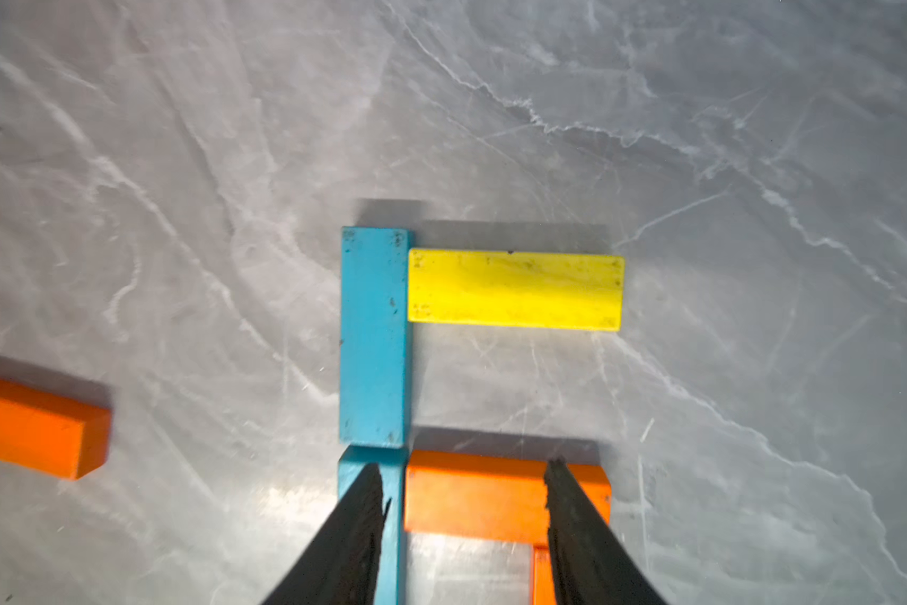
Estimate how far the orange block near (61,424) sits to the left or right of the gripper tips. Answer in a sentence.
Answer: I need to move sideways to line up with the orange block near (61,424), and the move is 19.4 cm to the left.
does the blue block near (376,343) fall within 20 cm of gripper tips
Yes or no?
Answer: yes
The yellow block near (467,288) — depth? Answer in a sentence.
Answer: The yellow block near (467,288) lies at roughly 15.1 cm from the camera.
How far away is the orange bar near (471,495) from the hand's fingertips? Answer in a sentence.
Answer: The gap between the jaw tips and the orange bar near (471,495) is about 7.3 cm.
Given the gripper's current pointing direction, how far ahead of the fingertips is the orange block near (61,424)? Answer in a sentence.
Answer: Measured along the approach axis, the fingertips are short of the orange block near (61,424) by 5.9 cm.
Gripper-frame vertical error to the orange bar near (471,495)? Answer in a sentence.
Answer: The TCP, moving up or down in the end effector's frame to center on the orange bar near (471,495), needs to go 6.2 cm down.
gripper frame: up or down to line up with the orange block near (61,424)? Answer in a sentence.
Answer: To aim directly at the orange block near (61,424), the end effector must shift, in its own frame, down.
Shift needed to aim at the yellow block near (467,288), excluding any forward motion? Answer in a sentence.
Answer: The gripper is lined up with the yellow block near (467,288) once it moves 0.0 cm to the left and 1.7 cm up.
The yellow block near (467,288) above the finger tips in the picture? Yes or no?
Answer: Yes.
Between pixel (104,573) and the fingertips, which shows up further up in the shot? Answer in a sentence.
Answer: In the shot, the fingertips appear further up.
